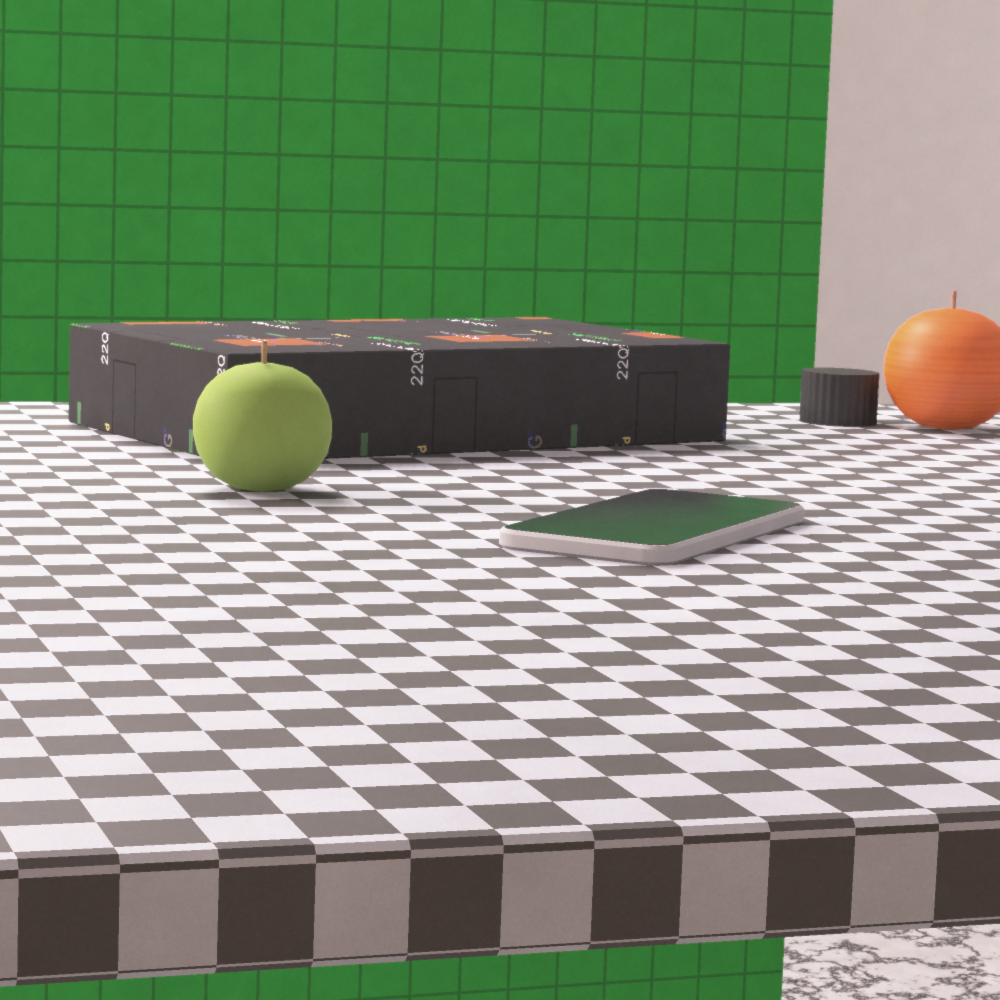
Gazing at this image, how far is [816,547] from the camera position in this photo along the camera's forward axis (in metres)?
1.16

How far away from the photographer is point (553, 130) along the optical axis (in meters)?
2.04

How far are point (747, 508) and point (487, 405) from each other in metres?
0.26

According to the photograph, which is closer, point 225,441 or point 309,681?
point 309,681

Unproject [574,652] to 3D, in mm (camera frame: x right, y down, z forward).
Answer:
(24, 49, 913)

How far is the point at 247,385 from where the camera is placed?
4.050 feet

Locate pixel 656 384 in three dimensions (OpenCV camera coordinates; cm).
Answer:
(8.3, -6.1, 148.8)

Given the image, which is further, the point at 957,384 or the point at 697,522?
the point at 957,384

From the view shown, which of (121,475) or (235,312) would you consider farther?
(235,312)

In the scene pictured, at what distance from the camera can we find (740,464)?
1.42m

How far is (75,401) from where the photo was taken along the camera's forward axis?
1487 mm

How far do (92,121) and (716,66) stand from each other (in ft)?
1.52

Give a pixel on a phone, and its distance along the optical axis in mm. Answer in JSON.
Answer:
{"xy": [652, 526], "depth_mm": 1141}

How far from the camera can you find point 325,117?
6.511 ft

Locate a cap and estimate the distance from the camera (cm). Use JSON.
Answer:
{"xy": [839, 397], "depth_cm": 161.0}

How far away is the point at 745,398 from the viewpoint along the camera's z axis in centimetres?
211.6

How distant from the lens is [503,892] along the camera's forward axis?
681 mm

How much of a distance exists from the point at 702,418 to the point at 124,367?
0.31 meters

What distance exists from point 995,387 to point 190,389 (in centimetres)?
47.9
